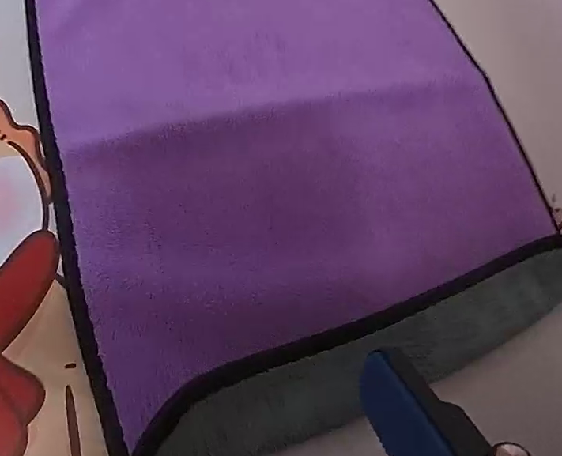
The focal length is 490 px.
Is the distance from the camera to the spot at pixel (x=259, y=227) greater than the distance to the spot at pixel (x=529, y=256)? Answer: No.
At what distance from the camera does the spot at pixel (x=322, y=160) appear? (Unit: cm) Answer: About 25.4 centimetres.
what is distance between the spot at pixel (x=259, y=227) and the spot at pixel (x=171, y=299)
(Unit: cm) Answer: About 5.4 centimetres.
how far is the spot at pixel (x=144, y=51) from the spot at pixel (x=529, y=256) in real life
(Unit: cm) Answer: About 25.2 centimetres.
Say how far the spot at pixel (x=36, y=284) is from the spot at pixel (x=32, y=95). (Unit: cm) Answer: About 10.5 centimetres.
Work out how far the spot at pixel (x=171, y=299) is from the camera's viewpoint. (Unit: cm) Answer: About 20.5 centimetres.
